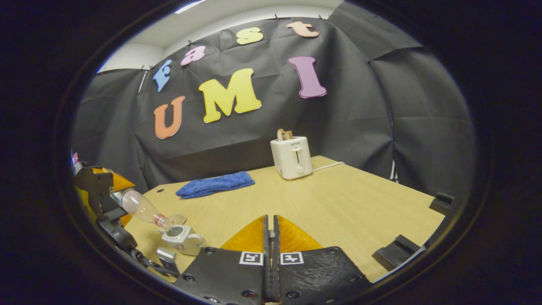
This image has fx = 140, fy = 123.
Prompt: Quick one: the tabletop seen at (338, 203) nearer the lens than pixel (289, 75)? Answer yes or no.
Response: yes

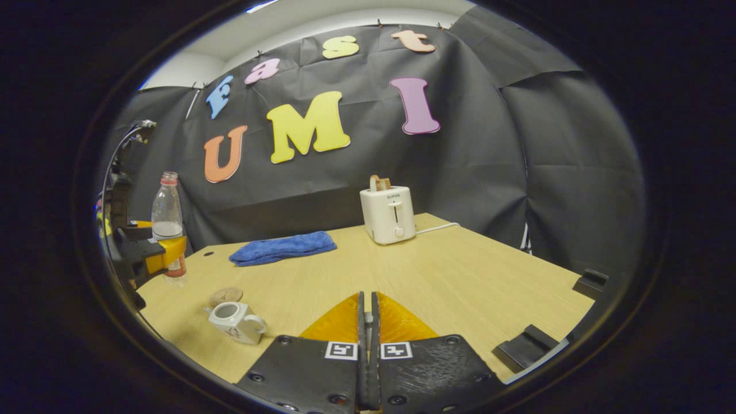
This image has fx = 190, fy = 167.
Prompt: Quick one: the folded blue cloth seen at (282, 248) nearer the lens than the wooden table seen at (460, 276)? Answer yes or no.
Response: no

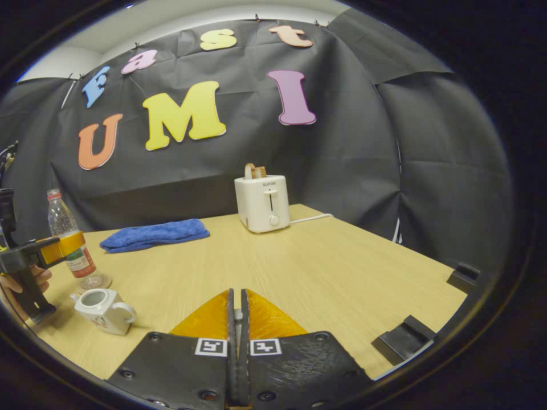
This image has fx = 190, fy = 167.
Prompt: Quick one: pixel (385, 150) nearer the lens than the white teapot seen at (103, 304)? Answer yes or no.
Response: no

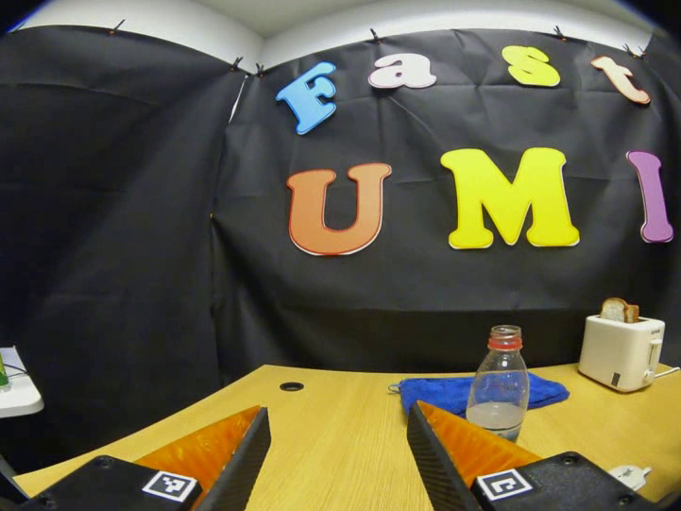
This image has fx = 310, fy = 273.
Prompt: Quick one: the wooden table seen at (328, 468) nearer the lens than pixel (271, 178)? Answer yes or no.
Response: yes

